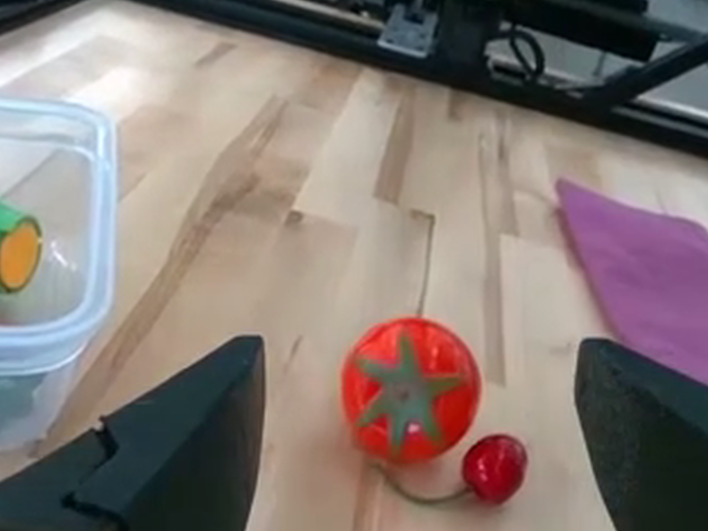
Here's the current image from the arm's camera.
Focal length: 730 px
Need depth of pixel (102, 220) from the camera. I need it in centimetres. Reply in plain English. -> Pixel (102, 220) lies at roughly 25.0 cm from the camera.
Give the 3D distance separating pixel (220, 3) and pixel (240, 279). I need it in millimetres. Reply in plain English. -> Taking depth into account, pixel (220, 3) and pixel (240, 279) are 362 mm apart.
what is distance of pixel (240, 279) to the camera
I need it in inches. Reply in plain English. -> From the lens, pixel (240, 279) is about 13.3 in away.
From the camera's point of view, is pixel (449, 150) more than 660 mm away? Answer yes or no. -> No
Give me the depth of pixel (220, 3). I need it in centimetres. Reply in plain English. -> Relative to the camera, pixel (220, 3) sits at a depth of 61.3 cm.
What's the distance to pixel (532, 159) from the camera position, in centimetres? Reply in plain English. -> Measured from the camera, pixel (532, 159) is 52.7 cm away.
